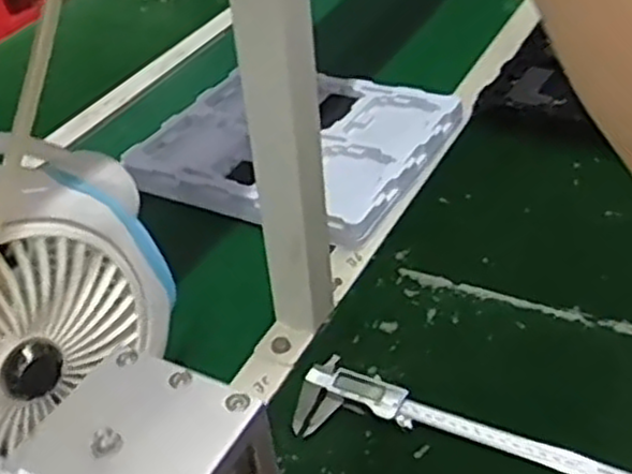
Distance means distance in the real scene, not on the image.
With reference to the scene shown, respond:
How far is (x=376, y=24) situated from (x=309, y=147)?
416mm

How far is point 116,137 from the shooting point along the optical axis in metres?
0.982

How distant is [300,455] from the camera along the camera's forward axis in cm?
59.1

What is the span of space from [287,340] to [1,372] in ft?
0.862

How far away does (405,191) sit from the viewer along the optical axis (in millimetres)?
830

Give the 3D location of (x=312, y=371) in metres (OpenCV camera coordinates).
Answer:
(-0.003, 0.111, 0.644)

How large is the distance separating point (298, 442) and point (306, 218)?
0.173 m

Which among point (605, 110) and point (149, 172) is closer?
point (605, 110)

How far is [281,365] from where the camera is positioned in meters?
0.667

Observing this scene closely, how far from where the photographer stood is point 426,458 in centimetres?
58.0

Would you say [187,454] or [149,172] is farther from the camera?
[149,172]

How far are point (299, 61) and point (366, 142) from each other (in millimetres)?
357

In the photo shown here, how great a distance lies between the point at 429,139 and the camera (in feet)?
2.873

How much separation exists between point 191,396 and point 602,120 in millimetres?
205

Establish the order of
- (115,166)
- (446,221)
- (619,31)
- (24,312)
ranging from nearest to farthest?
(619,31)
(24,312)
(115,166)
(446,221)

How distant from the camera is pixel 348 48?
98.4cm

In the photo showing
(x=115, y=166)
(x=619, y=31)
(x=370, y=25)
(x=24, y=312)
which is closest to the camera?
(x=619, y=31)

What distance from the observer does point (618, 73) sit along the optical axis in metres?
0.298

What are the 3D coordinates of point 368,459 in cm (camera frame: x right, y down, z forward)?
(3.9, 16.6, 58.2)

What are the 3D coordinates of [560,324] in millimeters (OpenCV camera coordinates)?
(211, 76, 676)

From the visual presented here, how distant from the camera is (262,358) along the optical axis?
0.670 meters

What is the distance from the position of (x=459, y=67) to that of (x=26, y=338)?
62.4cm

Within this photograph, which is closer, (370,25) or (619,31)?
(619,31)
